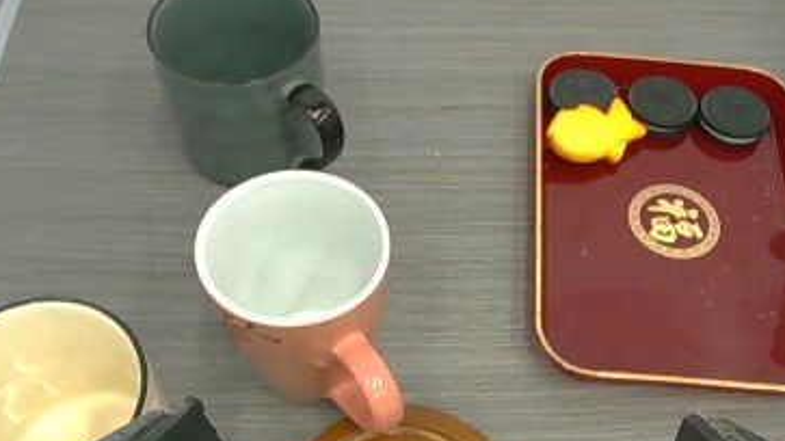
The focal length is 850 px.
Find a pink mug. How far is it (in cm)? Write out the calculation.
Position in the image: (293, 247)
Opposite edges: (286, 171), (304, 401)
Span in the image = sqrt((304 - 286)**2 + (401 - 171)**2) = 231 px
Actual span ~ 10.9 cm
Distance from the camera = focal length * actual span / span in the image = 850 * 10.9 / 231 = 40.1 cm
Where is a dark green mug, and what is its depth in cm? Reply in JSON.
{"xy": [230, 35], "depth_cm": 48.7}
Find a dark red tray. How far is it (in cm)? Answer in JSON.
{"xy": [740, 316], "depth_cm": 47.3}
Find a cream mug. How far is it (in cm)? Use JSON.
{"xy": [42, 377], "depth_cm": 37.6}
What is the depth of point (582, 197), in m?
0.51
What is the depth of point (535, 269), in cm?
48.2
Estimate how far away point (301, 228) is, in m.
0.40
